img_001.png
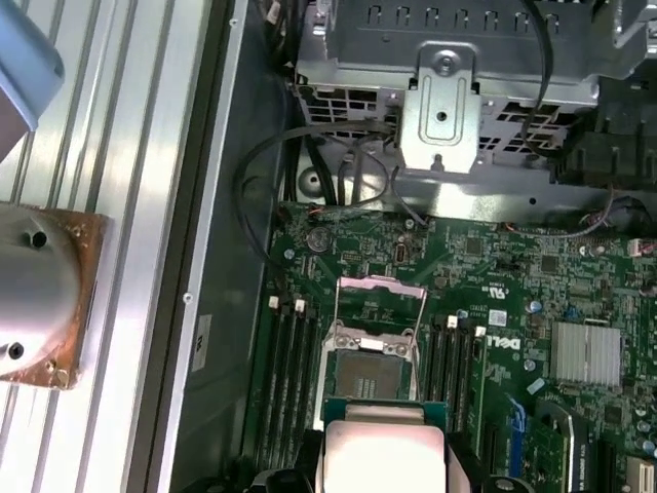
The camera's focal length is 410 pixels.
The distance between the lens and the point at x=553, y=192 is 33.6 centimetres.
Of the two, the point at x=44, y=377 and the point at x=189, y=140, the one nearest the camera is the point at x=189, y=140.
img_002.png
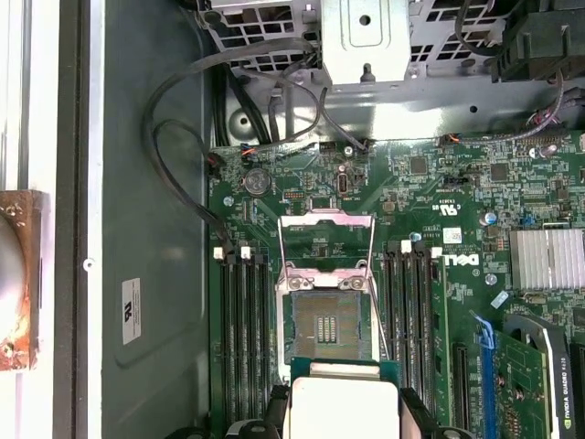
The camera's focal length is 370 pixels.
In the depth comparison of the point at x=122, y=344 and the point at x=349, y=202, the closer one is the point at x=122, y=344.
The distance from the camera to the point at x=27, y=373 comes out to 31.8 centimetres.
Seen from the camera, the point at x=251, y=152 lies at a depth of 27.5 centimetres.
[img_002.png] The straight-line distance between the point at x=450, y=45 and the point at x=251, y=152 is 16.3 centimetres.
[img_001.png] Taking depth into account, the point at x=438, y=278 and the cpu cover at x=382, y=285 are 6.8 centimetres apart.
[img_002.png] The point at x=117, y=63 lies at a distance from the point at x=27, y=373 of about 30.1 centimetres.
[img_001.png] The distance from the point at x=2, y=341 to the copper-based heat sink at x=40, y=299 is 4.0 centimetres.
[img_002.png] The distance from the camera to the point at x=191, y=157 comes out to 26.2 centimetres.
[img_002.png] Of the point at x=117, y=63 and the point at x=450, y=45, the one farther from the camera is the point at x=450, y=45.
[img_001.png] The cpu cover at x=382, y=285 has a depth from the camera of 27.4 centimetres.
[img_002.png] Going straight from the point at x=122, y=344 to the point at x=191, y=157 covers 14.0 centimetres.
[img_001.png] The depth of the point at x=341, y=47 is 26.8 centimetres.
